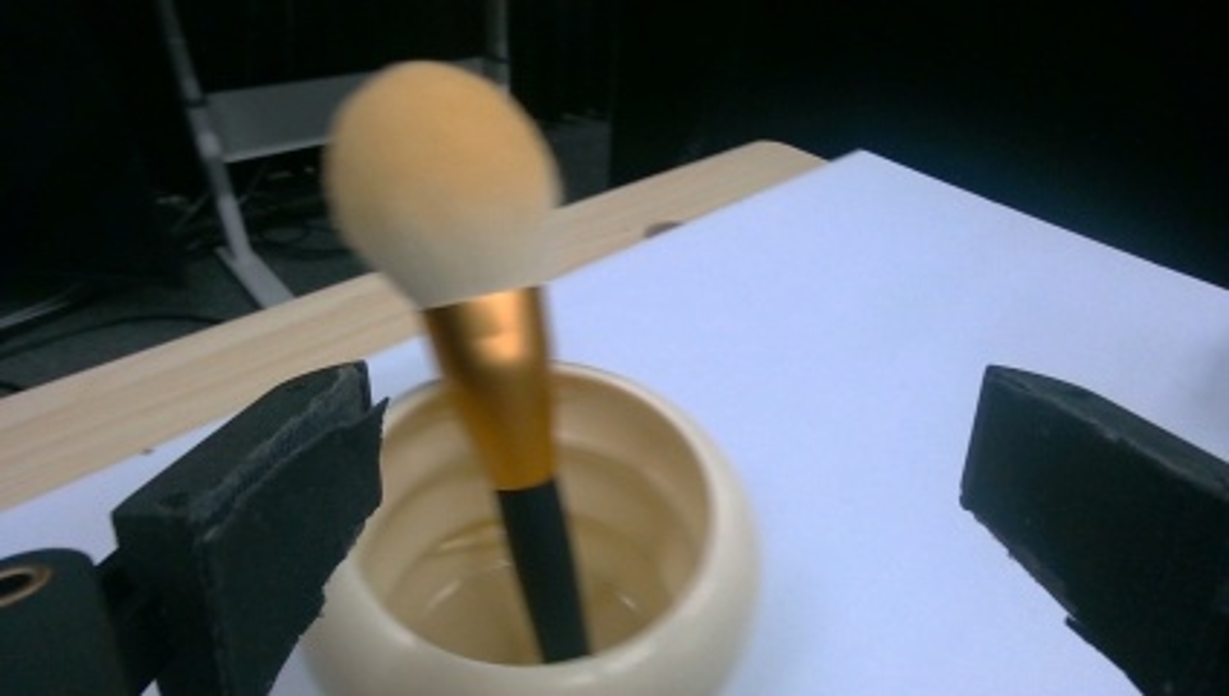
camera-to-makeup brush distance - 13.1 cm.
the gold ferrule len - 4.6 cm.
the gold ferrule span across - 2.2 cm.
